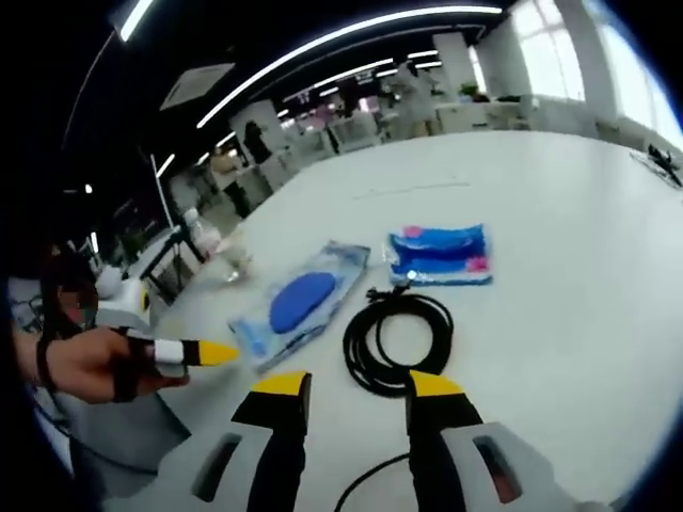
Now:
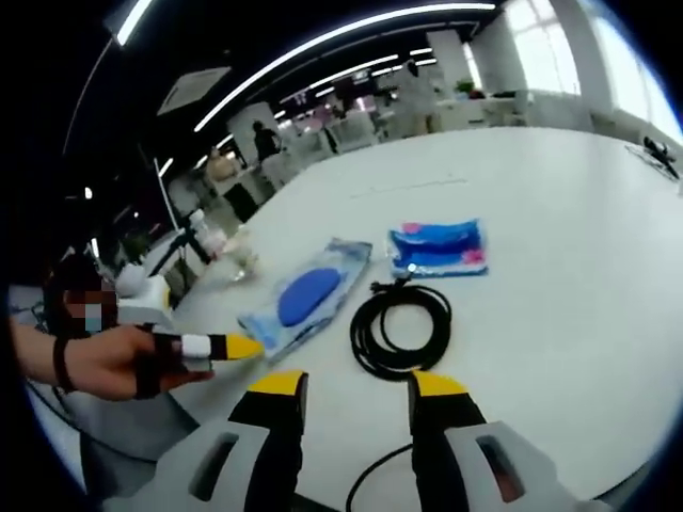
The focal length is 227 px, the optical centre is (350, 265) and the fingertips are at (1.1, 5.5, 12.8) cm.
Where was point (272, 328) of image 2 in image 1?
[262, 334]
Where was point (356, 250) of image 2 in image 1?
[354, 253]
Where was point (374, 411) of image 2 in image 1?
[367, 427]
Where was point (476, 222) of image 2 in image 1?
[481, 228]
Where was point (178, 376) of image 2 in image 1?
[155, 380]
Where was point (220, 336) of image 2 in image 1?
[193, 342]
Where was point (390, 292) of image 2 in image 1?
[387, 301]
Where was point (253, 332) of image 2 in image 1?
[242, 337]
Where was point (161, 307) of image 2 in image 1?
[137, 311]
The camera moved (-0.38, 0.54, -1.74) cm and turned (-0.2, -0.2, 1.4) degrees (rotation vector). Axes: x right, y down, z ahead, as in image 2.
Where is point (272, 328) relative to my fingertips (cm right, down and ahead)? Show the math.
Same point in image 1: (262, 334)
Lens distortion: small
Corrected for the turn = (262, 334) rotated by (0.2, 0.2, -1.4) degrees = (265, 335)
Disparity in x = 265 - 272 = -7 px, too small to triangulate
Depth ~ 29.5 cm
Right of the camera ~ -11.0 cm
Down from the camera ~ 8.9 cm
Offset = (right, down, depth) - fingertips = (-11.0, 8.9, 29.5) - (1.1, 5.5, 12.8) = (-12.1, 3.4, 16.7) cm
Would the fingertips close on that exact spot? no
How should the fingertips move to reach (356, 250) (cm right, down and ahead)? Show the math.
Same point in image 1: (354, 253)
Lens distortion: small
Corrected for the turn = (354, 253) rotated by (0.2, 0.2, -1.4) degrees = (354, 252)
Disparity in x = 354 - 356 = -2 px, too small to triangulate
Depth ~ 33.9 cm
Right of the camera = (x - centre x) * depth / focal length = (356 - 350) * 33.9 / 227 = 0.9 cm
Down from the camera = (y - centre y) * depth / focal length = (250 - 265) * 33.9 / 227 = -2.2 cm
Offset = (right, down, depth) - fingertips = (0.9, -2.2, 33.9) - (1.1, 5.5, 12.8) = (-0.2, -7.7, 21.1) cm
Would the fingertips close on that exact spot? no
